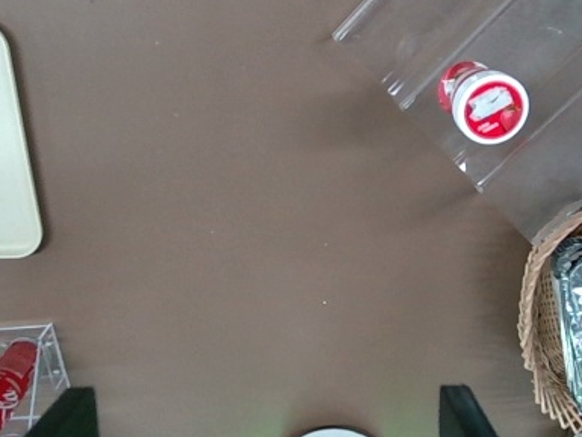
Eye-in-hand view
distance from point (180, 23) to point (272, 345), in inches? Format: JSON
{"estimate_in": 14.8}
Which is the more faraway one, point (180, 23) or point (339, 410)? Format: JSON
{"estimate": "point (339, 410)"}
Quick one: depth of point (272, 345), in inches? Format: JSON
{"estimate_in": 28.2}
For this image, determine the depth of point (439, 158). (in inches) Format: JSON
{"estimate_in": 24.5}
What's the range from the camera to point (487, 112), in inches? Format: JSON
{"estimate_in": 16.8}
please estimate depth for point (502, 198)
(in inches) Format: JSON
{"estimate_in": 24.7}
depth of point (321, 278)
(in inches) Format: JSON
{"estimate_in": 26.8}
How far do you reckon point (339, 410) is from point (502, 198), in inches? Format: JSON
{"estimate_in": 12.9}
